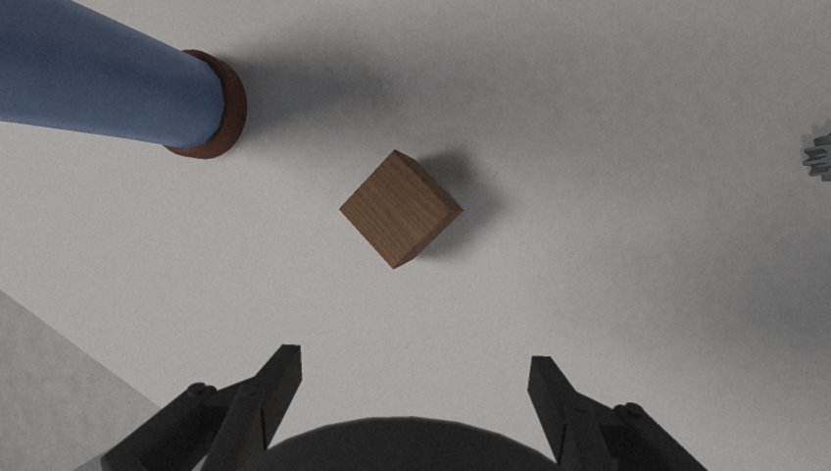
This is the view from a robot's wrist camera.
Of the two candidates, the spot at x=745, y=194 and the cube, the one nearest the TCP is the cube.
Centering the claw on the spot at x=408, y=207 means moving it 0.7 cm to the left and 3.5 cm up.
Straight-line range from the fingertips to the spot at x=138, y=362: 37.8 cm.
The fingertips would come level with the spot at x=408, y=207 after a forward move of 12.2 cm.
